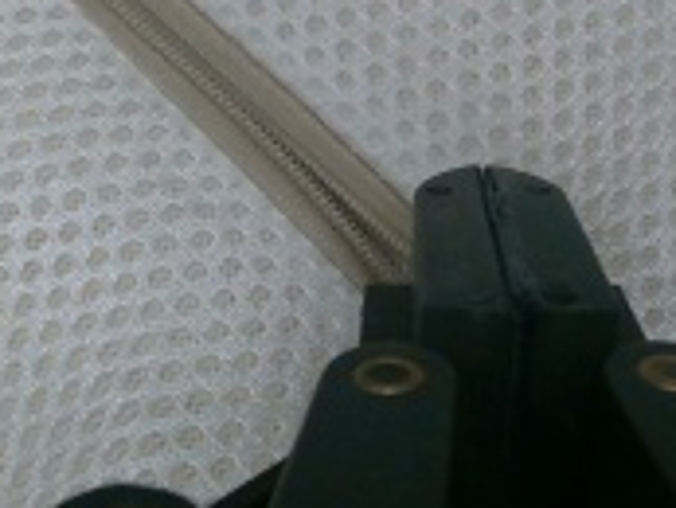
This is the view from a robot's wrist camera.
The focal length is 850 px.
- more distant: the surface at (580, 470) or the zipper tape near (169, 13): The zipper tape near (169, 13)
